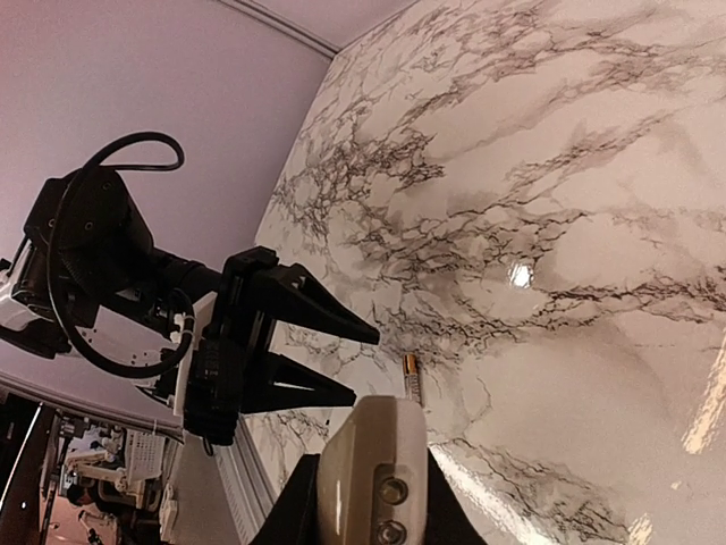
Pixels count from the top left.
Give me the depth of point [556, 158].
Roughly 9.1 inches from the viewpoint.
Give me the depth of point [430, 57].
Roughly 16.7 inches from the viewpoint.
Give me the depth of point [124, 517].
Roughly 99.9 inches from the viewpoint.
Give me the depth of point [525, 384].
Roughly 8.0 inches from the viewpoint.
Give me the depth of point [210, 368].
Roughly 6.4 inches from the viewpoint.
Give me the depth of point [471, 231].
Roughly 11.1 inches from the viewpoint.
